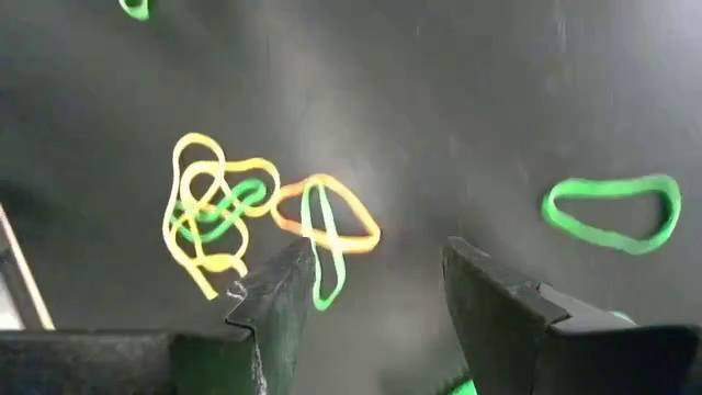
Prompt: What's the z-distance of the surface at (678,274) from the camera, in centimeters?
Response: 19.6 centimeters

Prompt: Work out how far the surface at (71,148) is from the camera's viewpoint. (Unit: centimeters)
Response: 27.5 centimeters

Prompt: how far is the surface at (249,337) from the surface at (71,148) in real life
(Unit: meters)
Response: 0.304 meters

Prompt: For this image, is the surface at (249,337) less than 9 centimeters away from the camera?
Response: Yes

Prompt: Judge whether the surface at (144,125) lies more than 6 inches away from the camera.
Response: Yes

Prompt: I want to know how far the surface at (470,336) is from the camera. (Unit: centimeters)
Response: 8.6 centimeters

